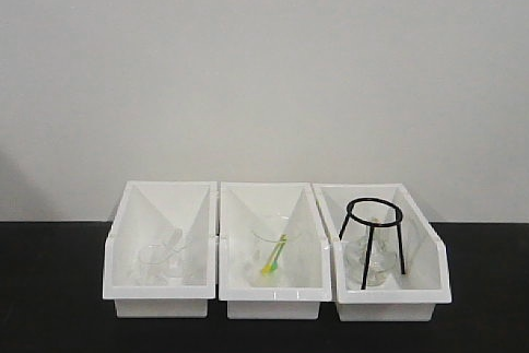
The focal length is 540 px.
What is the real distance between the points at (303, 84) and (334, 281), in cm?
34.3
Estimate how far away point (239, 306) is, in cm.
75.7
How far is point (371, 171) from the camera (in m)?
0.969
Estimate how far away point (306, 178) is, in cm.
97.8
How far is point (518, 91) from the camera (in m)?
0.913
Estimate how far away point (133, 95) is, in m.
0.916
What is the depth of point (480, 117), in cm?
93.9
